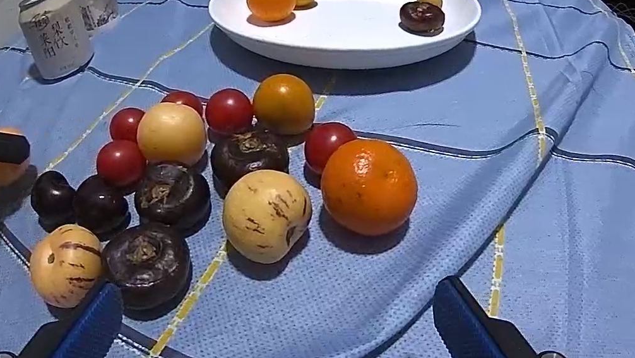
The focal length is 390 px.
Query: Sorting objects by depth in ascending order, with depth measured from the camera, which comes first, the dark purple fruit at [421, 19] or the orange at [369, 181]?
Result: the orange
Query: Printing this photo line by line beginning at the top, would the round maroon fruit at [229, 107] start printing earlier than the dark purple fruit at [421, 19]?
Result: no
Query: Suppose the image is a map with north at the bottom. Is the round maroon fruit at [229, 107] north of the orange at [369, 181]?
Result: no
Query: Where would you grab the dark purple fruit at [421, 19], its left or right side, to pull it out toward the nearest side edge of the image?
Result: right
